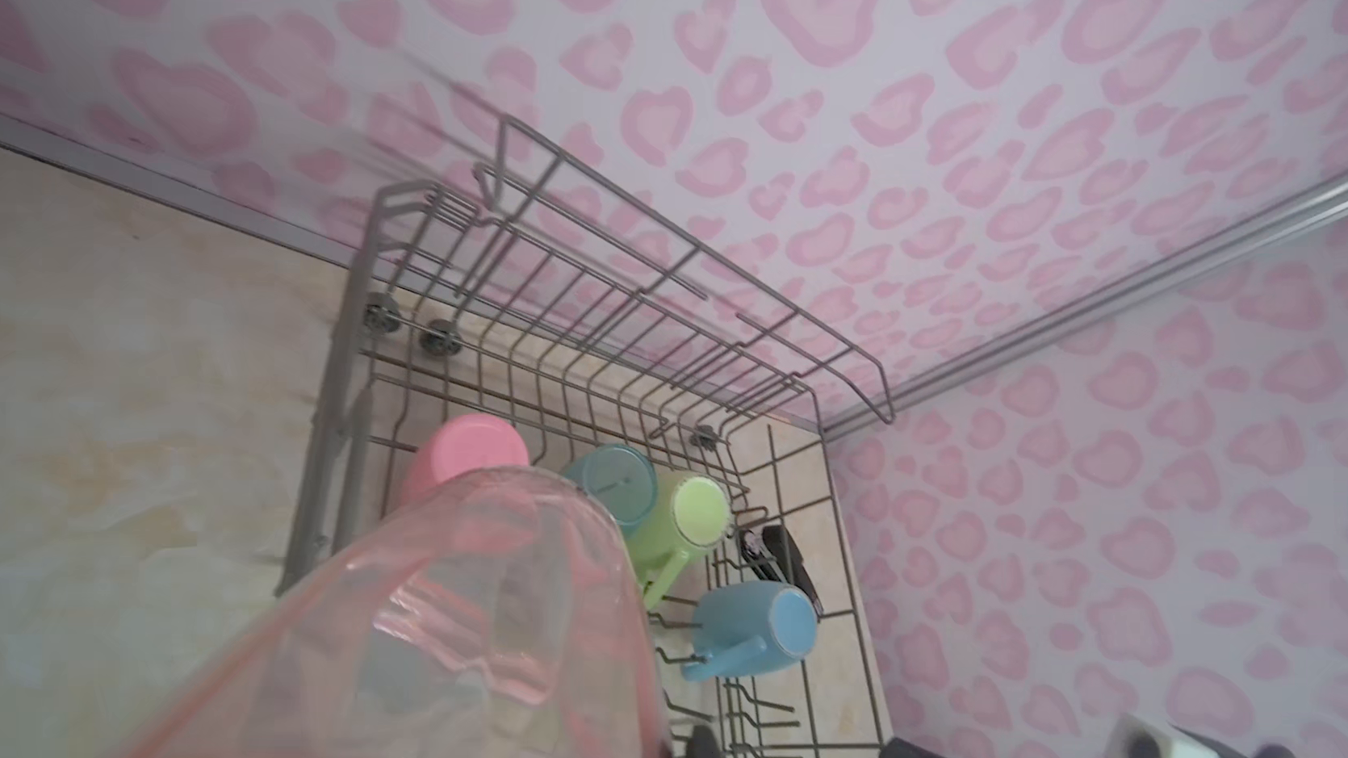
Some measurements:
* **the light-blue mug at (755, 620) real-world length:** 0.12 m
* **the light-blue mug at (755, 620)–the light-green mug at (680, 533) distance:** 0.11 m
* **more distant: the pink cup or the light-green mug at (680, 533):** The light-green mug
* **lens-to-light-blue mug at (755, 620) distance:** 0.47 m
